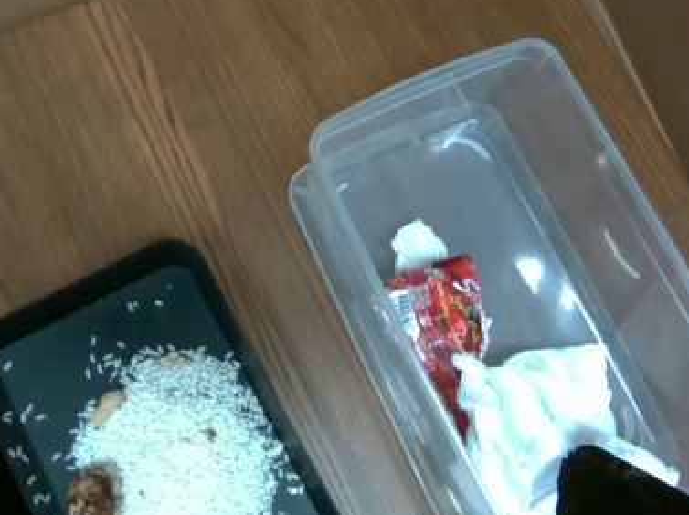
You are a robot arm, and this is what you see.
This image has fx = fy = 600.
The Euclidean distance from the gripper fingertips to the black tray located at (15, 366) is 35.9 cm.
